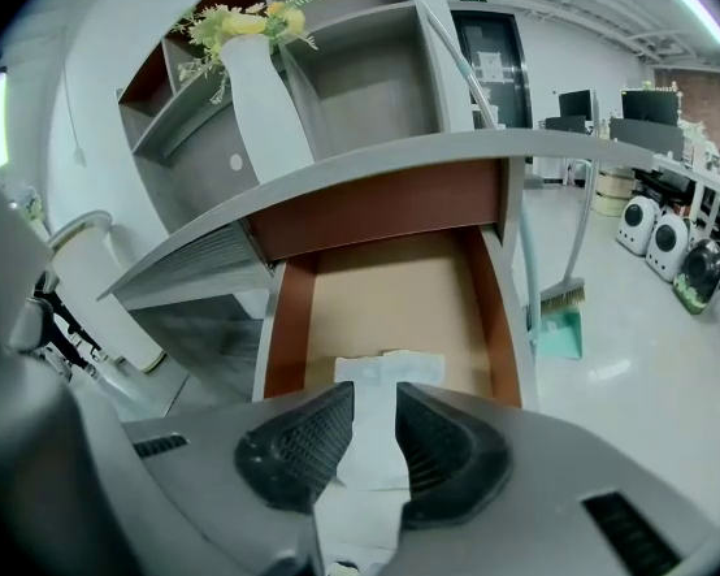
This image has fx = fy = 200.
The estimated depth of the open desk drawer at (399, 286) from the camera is 19.8 centimeters.
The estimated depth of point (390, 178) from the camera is 11.7 centimeters.
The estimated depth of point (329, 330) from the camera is 20.2 centimeters.
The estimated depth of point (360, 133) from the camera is 40.0 centimeters.
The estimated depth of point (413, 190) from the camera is 12.0 centimeters.
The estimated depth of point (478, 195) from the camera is 11.4 centimeters.
